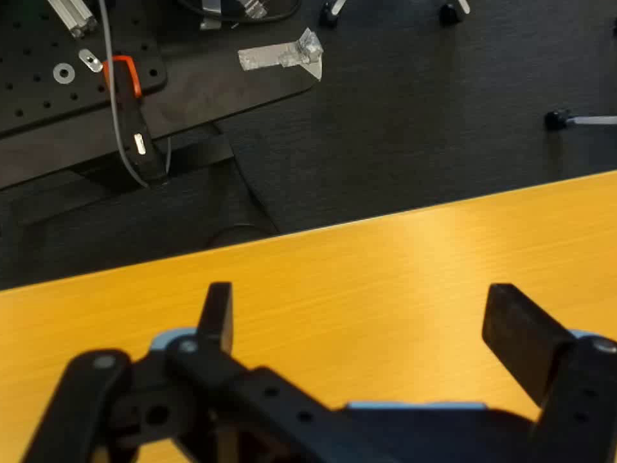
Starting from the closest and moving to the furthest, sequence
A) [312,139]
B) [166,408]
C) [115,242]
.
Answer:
1. [166,408]
2. [115,242]
3. [312,139]

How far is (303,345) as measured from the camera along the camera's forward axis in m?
0.41

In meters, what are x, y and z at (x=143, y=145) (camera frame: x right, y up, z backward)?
(-0.149, 0.077, -0.415)

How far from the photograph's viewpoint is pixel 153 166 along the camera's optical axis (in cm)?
43.3

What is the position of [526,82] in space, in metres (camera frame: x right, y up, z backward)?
(0.670, 0.462, -1.524)

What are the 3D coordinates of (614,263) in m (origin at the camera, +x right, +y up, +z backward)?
(0.289, -0.031, -0.473)

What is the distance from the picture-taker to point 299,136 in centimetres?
138.7

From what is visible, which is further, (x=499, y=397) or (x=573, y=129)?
(x=573, y=129)

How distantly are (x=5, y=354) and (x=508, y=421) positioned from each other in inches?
15.14

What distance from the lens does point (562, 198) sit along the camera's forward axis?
0.46 m

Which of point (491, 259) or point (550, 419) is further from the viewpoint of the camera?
point (491, 259)

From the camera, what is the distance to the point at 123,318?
37.5cm

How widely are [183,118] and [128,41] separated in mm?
83

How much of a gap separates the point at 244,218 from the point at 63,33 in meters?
0.93

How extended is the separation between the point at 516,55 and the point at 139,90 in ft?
4.67

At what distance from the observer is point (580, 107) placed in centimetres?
155.7

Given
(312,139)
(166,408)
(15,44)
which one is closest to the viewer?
(166,408)

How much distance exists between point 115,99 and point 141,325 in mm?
204

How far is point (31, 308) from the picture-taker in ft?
1.18

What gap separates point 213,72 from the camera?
1.431 feet

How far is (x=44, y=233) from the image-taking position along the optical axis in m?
1.20

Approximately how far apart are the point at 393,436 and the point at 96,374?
0.206ft

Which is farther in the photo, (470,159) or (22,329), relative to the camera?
(470,159)
